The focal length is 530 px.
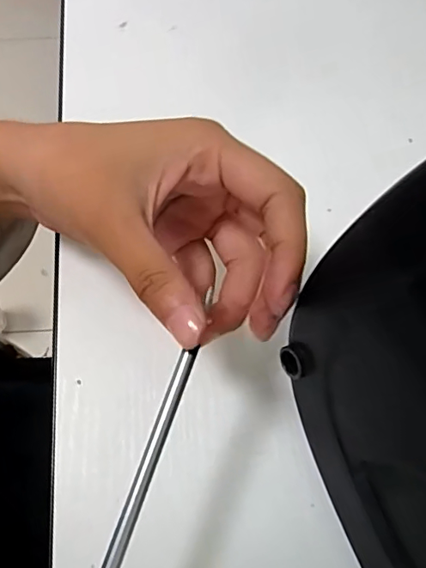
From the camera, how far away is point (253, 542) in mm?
221

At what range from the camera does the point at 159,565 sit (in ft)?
0.709

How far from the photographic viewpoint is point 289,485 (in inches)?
9.13

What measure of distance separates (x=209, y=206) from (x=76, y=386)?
9.8 centimetres

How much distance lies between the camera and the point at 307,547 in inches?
8.80

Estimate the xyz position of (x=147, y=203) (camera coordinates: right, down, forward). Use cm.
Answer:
(-2.6, -3.1, 19.3)

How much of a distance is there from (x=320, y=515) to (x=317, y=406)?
0.048 m

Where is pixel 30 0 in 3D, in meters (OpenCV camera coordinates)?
(-0.513, -0.797, 1.357)

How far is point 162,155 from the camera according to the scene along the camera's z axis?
192mm

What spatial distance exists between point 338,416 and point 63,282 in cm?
13.4

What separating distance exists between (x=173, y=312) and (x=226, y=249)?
0.053 m

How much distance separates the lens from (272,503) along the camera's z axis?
228 millimetres

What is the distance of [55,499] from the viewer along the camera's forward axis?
216mm

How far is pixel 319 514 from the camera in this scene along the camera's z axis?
0.228 meters

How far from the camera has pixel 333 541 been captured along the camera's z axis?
0.739 ft

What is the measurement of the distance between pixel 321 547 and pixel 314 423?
0.165 ft

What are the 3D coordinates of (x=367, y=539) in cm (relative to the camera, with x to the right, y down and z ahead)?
(5.2, 8.8, 20.7)
